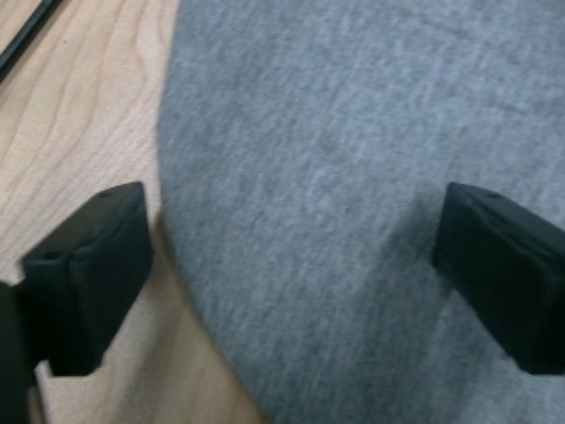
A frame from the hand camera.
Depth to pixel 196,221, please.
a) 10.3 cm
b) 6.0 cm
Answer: a) 10.3 cm
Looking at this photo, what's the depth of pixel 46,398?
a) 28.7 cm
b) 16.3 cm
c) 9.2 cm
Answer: c) 9.2 cm
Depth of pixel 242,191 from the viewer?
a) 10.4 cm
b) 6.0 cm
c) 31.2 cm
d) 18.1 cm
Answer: a) 10.4 cm
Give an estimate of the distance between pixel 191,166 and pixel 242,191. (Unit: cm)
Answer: 1.6 cm.
